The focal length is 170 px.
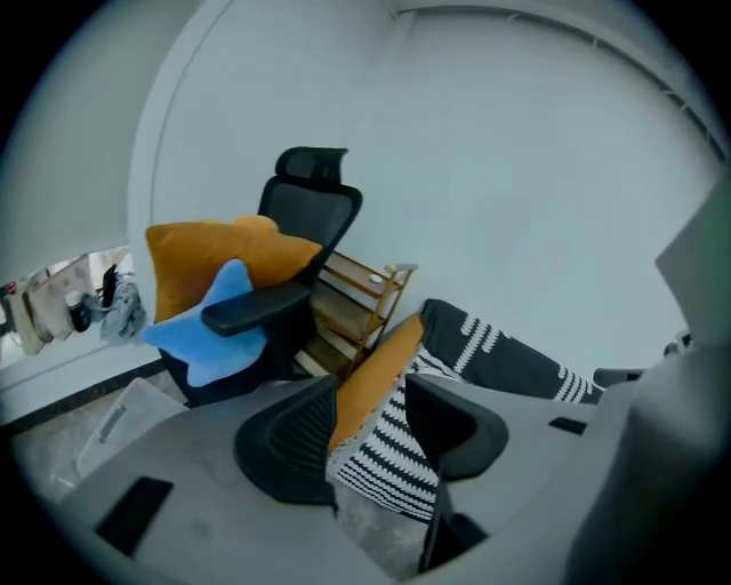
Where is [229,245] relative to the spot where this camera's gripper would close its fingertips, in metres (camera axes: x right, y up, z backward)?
(-0.258, 0.138, -0.144)

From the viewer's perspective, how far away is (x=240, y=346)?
31.1cm

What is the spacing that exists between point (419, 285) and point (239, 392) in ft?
2.819

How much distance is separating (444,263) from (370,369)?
2.006 ft

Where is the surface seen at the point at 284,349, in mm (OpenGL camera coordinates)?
(-228, -154, -429)

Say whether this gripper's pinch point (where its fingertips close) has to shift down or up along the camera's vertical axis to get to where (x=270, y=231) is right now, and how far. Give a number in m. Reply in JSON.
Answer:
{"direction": "up", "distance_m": 0.197}

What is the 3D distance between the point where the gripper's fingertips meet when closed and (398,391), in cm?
58.4

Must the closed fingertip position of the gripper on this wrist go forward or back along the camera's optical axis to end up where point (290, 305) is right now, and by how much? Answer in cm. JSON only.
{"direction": "forward", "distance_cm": 22.2}

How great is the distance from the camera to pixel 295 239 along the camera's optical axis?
41.4 cm

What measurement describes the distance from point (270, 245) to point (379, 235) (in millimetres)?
690

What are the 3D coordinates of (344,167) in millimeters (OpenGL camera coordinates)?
(-157, 790, -951)

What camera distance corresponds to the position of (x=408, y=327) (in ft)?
2.424

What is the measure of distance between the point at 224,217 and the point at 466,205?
3.578 ft

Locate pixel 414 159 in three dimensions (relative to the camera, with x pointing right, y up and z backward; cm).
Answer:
(23.2, 69.2, -75.6)

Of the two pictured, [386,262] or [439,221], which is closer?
[439,221]

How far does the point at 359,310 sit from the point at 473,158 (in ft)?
3.185

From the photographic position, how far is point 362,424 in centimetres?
43.7

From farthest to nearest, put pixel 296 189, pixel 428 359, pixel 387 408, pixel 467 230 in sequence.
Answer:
pixel 428 359 > pixel 467 230 > pixel 296 189 > pixel 387 408

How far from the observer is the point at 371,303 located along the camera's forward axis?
1045mm

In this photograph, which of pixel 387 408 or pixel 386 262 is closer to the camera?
pixel 387 408

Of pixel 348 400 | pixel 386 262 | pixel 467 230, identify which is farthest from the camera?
pixel 386 262

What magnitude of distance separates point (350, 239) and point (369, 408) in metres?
0.893

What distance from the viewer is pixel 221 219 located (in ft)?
1.908

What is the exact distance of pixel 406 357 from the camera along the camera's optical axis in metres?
0.595

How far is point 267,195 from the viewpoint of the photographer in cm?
66.1

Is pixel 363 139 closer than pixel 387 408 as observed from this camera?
No

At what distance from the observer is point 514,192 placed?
575mm
